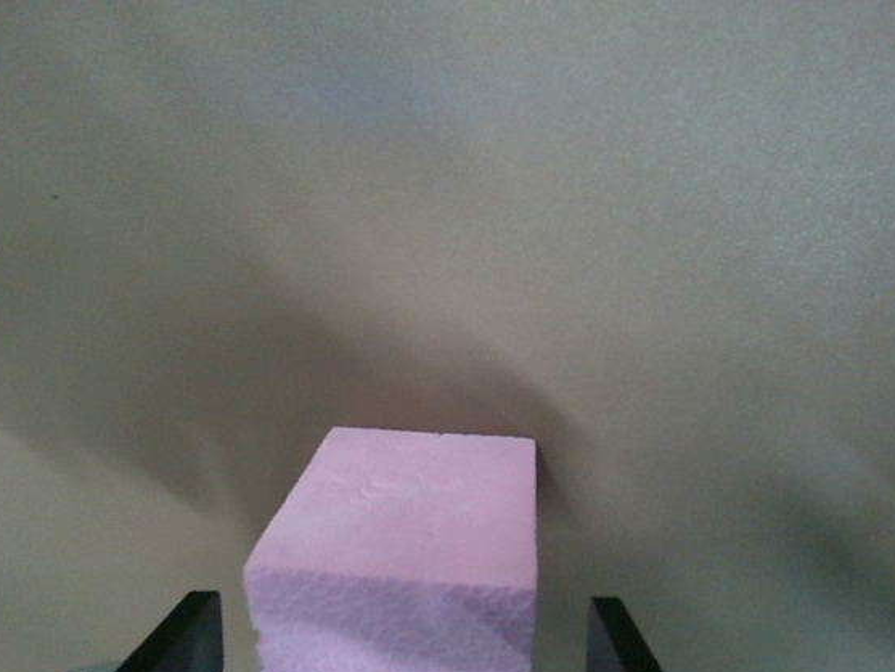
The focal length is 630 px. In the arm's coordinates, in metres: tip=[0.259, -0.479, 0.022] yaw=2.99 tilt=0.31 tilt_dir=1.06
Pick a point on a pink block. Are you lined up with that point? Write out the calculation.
Pink block: pixel (410, 597)
Going straight down, the gripper lands at: (406, 628)
Error right in the image ~ 0.007 m
Error up in the image ~ 0.038 m
Image right, in the arm's axes = (cos(yaw), sin(yaw)) = (cos(2.99), sin(2.99)) = (-0.989, 0.151)
Image up, in the arm's axes = (-sin(yaw), cos(yaw)) = (-0.151, -0.989)
Move = error right * image right + error up * image up = 0.007 * (-0.989, 0.151) + 0.038 * (-0.151, -0.989) = (-0.013, -0.037) m
Target = tip + move = (0.259, -0.479) + (-0.013, -0.037) = (0.246, -0.516) m
Distance to move = sqrt((-0.013)**2 + (-0.037)**2) = 0.039 m
Lined up (within 0.02 m)? 0.039 >= 0.02, so no
